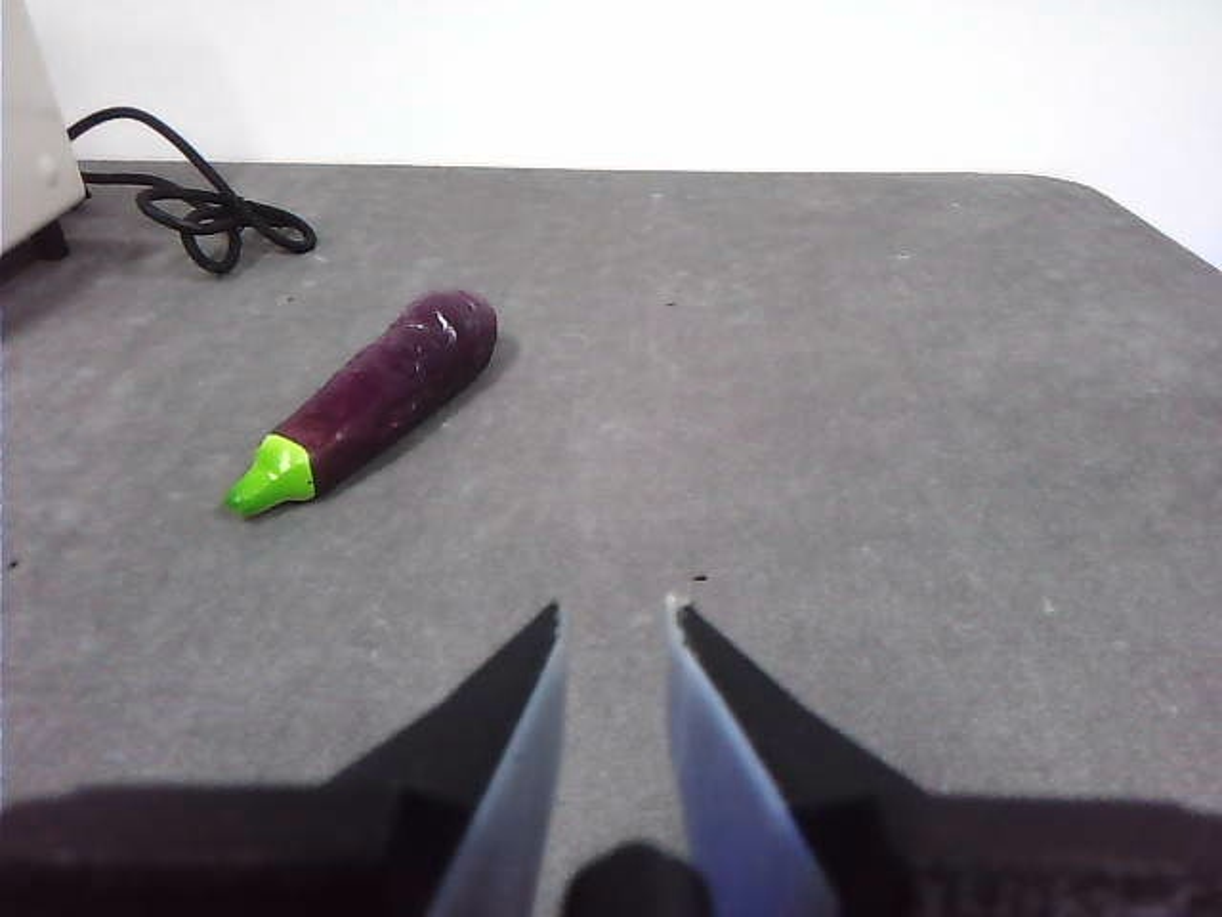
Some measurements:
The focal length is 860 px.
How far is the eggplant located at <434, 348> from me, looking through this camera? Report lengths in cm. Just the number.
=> 38.7
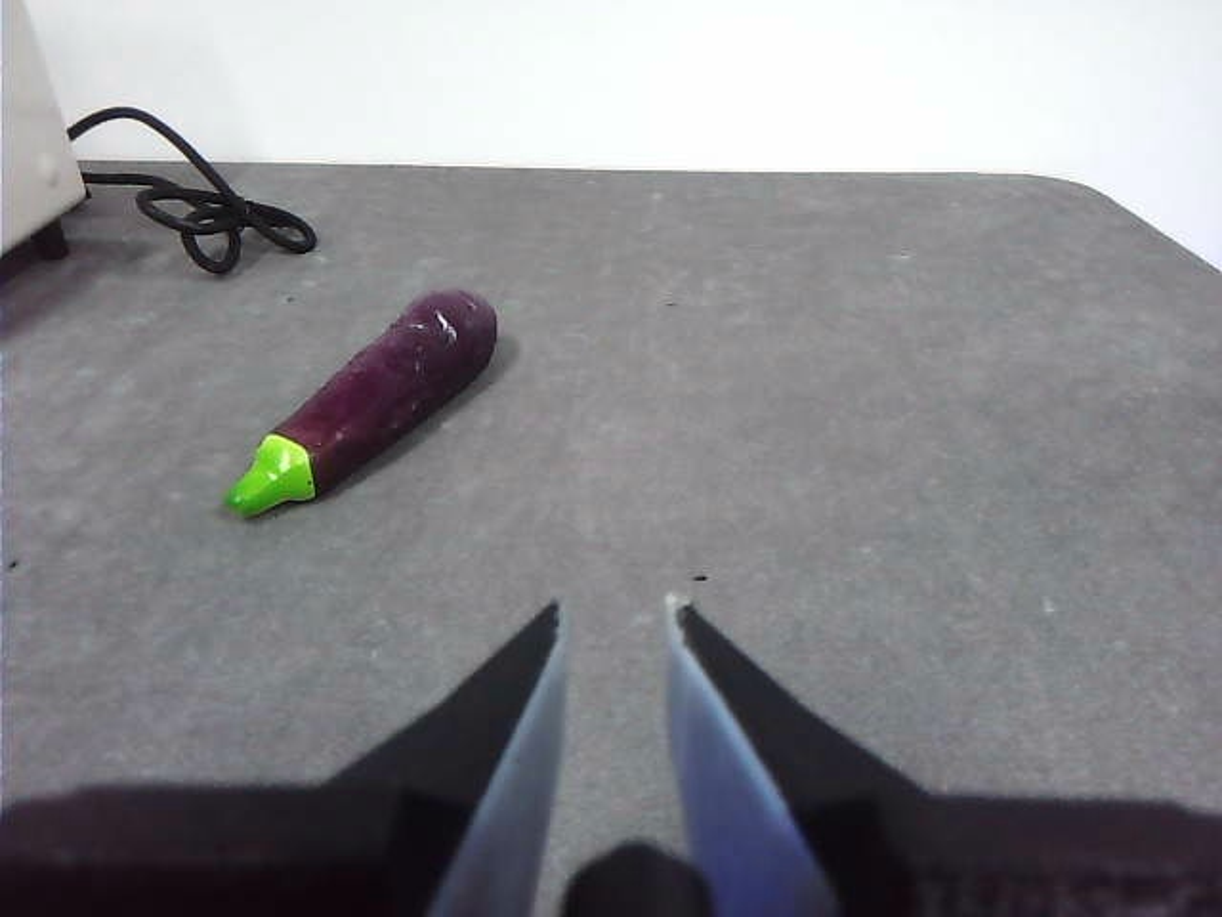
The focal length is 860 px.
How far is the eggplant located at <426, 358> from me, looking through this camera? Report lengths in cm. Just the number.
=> 38.3
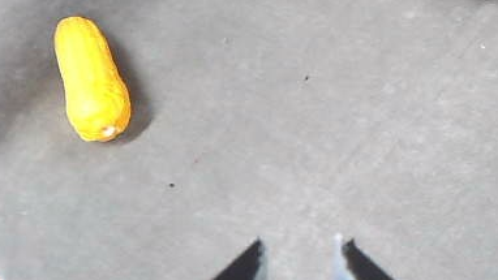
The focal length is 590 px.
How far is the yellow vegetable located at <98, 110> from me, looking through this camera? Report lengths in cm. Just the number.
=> 43.2
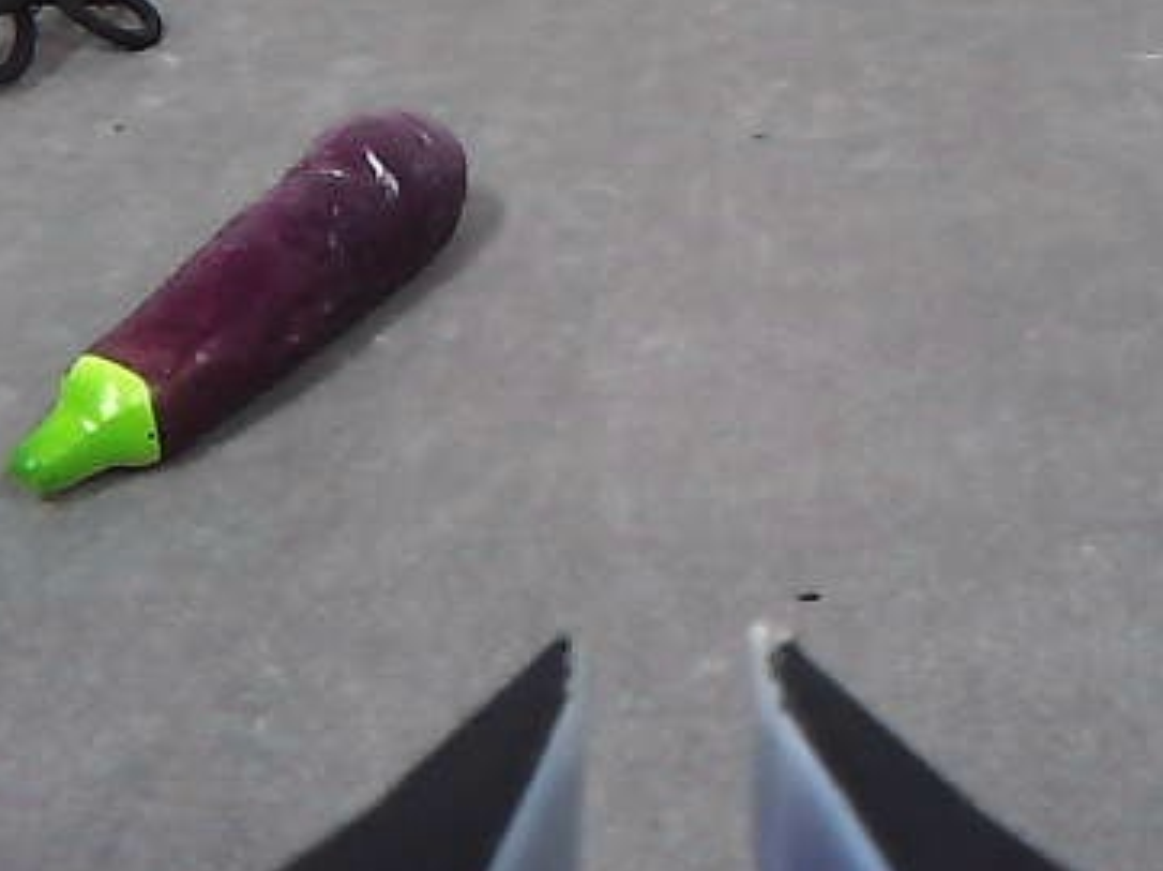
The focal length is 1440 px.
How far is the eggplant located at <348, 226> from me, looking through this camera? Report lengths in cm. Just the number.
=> 38.2
